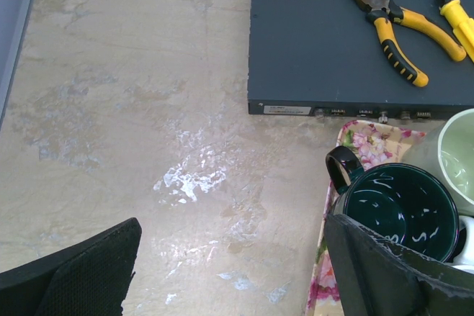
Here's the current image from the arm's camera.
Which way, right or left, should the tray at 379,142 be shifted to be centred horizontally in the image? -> left
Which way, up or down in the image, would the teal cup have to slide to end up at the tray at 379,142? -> up
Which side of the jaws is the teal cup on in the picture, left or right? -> right
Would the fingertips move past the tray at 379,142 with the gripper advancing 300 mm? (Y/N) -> Y
